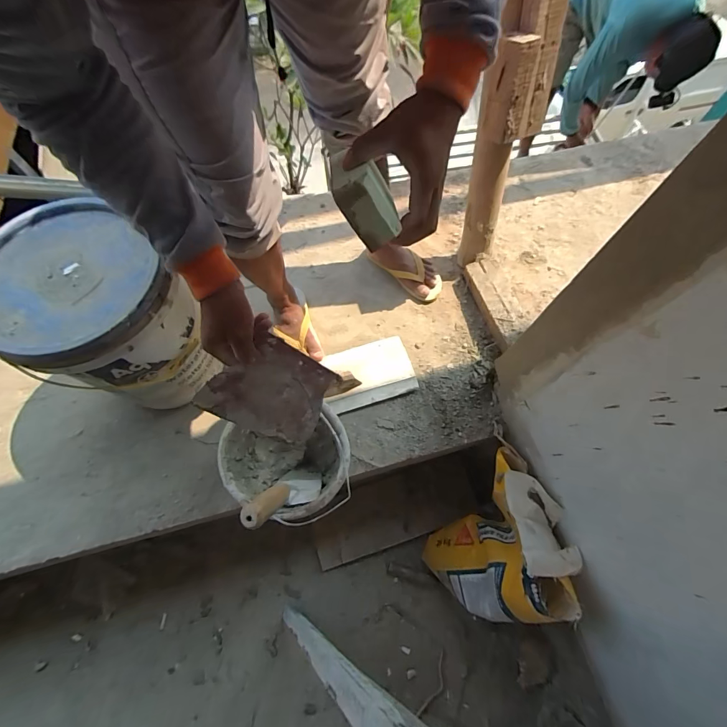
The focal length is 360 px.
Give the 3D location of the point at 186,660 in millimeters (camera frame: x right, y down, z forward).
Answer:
(-491, 822, 1002)

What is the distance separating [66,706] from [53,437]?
0.75 meters

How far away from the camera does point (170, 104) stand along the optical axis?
42.9 cm

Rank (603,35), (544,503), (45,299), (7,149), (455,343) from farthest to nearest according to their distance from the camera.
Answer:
1. (7,149)
2. (603,35)
3. (455,343)
4. (544,503)
5. (45,299)

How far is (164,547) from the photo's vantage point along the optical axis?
1.09 metres

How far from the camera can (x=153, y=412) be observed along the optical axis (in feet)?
2.92

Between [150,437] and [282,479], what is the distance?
36.6 centimetres

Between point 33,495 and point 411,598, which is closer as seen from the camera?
point 33,495

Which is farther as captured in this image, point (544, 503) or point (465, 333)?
point (465, 333)

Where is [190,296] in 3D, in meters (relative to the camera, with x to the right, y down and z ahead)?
(-0.343, -0.132, 0.714)

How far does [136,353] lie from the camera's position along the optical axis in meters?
0.61

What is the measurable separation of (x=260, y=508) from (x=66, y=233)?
574 mm

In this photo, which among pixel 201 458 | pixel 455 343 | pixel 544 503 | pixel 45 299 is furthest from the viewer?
pixel 455 343

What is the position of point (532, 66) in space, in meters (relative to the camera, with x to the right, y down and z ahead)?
(0.299, -0.525, 0.640)

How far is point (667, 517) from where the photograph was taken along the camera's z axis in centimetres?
47.4

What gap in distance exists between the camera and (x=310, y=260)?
1.05 metres

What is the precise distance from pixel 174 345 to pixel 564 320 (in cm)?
68.8

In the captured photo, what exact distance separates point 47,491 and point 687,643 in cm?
120.5

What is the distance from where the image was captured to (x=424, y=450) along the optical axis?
2.791 feet

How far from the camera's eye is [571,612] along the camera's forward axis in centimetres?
60.5

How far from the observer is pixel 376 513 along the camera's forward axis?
3.635ft

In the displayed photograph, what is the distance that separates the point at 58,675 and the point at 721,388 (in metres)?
1.57

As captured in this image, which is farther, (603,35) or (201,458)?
(603,35)
